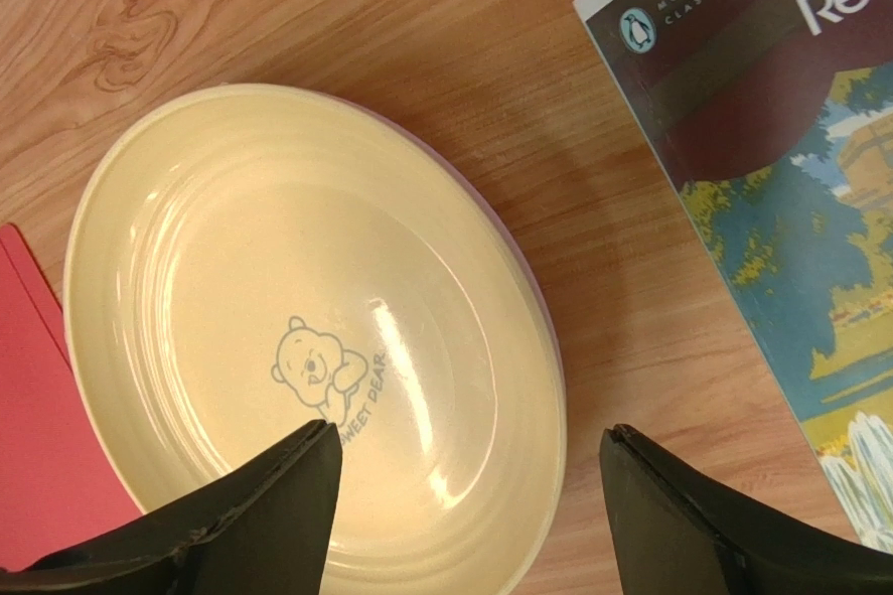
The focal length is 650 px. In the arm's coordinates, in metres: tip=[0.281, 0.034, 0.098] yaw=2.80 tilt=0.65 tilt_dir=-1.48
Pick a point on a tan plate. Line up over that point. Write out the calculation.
Tan plate: pixel (299, 287)
Going straight down, the gripper lands at: (523, 362)
Gap right in the picture ≈ -0.084 m
Gap up in the picture ≈ 0.018 m
Picture right, in the arm's axes = (cos(yaw), sin(yaw)) = (cos(2.80), sin(2.80)) = (-0.942, 0.335)
Picture up, in the arm's axes = (-sin(yaw), cos(yaw)) = (-0.335, -0.942)
Move = gap right × picture right + gap up × picture up = -0.084 × (-0.942, 0.335) + 0.018 × (-0.335, -0.942) = (0.073, -0.045) m
New position = tip + move = (0.281, 0.034) + (0.073, -0.045) = (0.354, -0.011) m
Distance to move = √(0.073² + (-0.045)²) = 0.086 m
Lined up to begin with (within 0.02 m)? 0.086 ≥ 0.02, so no
